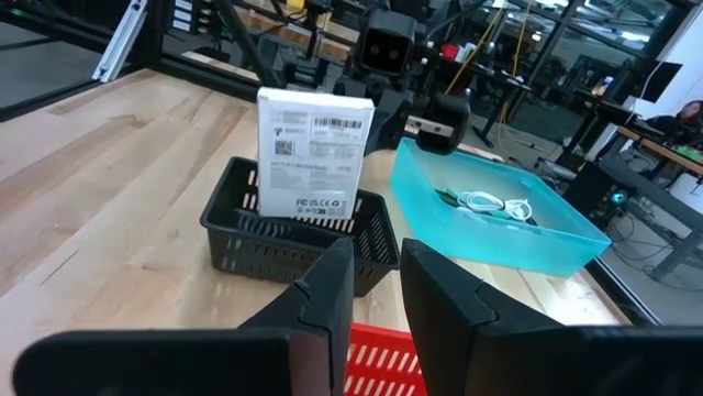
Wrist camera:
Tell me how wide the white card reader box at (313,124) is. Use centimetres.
8.3 centimetres.

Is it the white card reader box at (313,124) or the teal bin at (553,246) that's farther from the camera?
The teal bin.

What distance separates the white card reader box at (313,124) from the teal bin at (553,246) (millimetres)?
339 millimetres.

